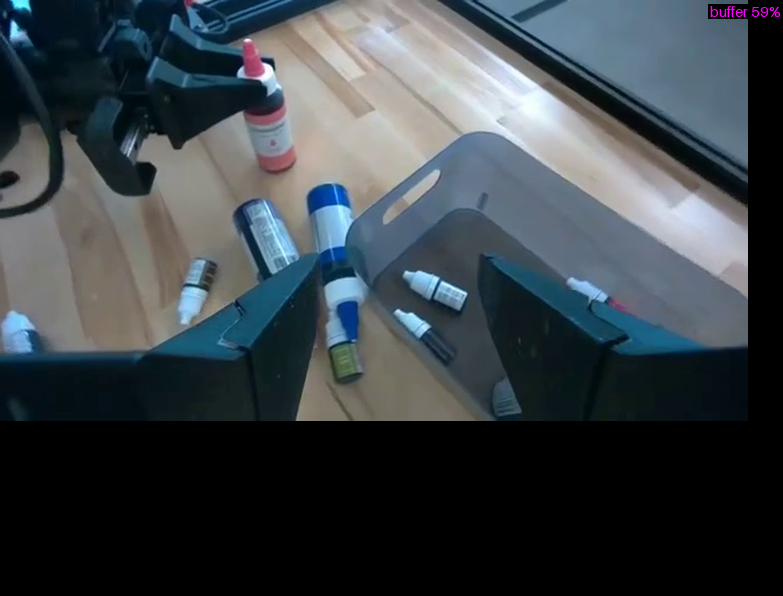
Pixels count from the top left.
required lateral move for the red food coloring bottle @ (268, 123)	Left.
